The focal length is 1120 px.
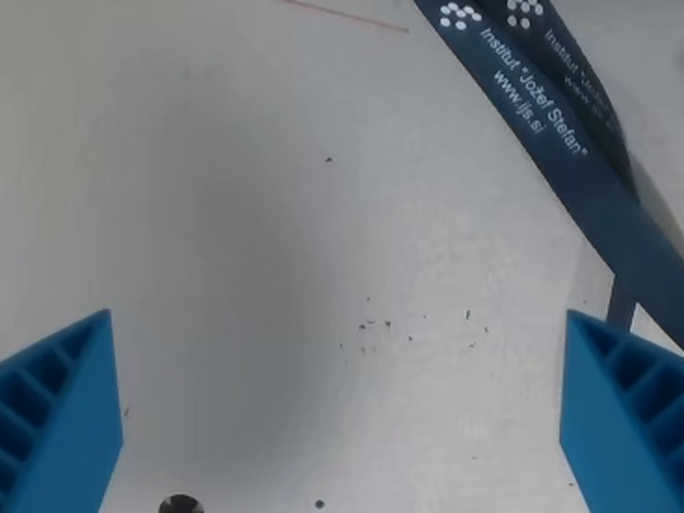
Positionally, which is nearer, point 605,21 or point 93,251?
point 605,21

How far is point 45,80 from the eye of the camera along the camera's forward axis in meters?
0.377

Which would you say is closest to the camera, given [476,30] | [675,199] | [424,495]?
[476,30]

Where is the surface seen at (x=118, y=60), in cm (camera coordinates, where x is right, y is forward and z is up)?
(-7.4, 37.5, 6.4)

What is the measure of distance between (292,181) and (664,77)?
129 mm

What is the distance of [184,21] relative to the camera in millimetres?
371

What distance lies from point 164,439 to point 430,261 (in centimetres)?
12.4

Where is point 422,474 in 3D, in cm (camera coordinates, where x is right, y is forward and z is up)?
(3.2, 43.5, -8.6)

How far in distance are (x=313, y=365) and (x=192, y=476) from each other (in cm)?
6.8

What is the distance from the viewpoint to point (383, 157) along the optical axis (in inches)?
15.26

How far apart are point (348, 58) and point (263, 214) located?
2.44 inches

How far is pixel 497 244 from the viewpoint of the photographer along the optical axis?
1.312ft

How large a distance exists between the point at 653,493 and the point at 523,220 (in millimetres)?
282

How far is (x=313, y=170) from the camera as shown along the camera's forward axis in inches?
15.33

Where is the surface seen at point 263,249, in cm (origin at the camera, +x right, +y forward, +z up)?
(-2.8, 40.0, 0.2)

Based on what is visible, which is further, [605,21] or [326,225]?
[326,225]

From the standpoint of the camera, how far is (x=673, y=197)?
0.395 m

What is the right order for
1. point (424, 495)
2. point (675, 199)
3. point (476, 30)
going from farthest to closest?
point (424, 495) → point (675, 199) → point (476, 30)

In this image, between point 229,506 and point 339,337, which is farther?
point 229,506

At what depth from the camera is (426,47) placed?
1.228 feet

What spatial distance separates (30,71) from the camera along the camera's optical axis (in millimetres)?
376

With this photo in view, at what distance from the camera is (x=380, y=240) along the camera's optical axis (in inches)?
15.71

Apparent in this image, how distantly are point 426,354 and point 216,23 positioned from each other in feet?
0.461
